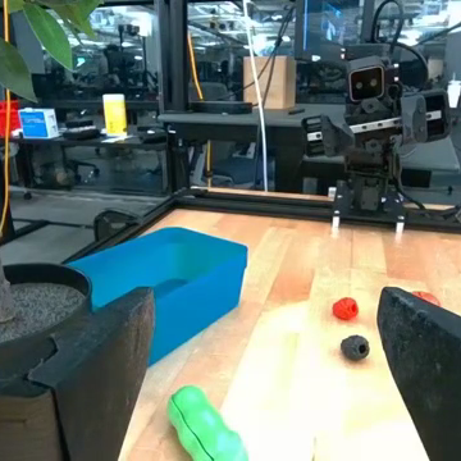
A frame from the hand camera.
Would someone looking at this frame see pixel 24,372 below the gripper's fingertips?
yes

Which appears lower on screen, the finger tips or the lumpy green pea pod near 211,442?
the lumpy green pea pod near 211,442

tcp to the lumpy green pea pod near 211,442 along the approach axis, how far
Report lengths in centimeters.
approximately 10.3 centimeters

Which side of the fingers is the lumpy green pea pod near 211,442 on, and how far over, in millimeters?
left: 23 millimeters

